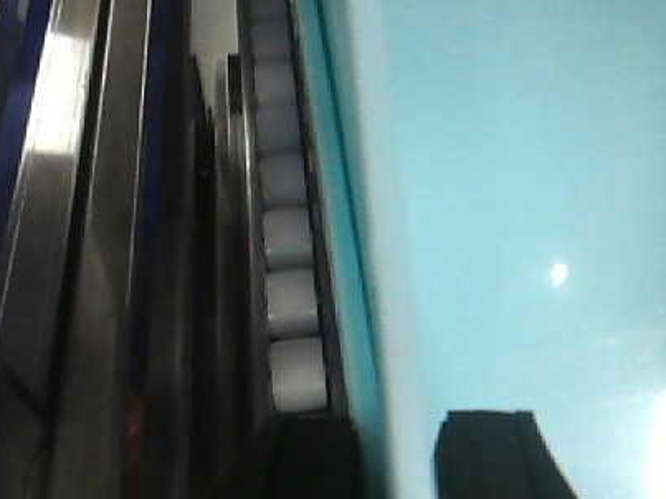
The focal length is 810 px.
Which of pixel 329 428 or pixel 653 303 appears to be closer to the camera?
pixel 329 428

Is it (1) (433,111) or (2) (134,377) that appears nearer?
(1) (433,111)

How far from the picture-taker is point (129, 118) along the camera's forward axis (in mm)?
416

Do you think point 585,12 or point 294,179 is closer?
point 585,12

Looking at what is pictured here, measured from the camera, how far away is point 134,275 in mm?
372

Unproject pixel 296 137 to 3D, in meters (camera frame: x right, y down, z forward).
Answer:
(-0.019, -0.060, 0.438)

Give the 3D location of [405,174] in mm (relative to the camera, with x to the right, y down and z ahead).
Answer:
(20, -21, 224)

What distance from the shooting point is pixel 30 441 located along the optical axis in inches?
11.78

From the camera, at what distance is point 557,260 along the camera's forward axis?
20.8 centimetres

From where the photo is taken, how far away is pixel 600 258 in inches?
8.12

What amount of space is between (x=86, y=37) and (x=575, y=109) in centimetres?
32.2

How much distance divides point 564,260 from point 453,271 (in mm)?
29

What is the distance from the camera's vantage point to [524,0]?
0.21 metres

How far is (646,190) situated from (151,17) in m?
0.34

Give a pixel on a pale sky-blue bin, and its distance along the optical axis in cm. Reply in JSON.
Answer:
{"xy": [635, 166], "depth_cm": 20.5}

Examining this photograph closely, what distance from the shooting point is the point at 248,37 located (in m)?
0.48

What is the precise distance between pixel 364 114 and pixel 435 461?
0.162ft

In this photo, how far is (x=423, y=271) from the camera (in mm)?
222
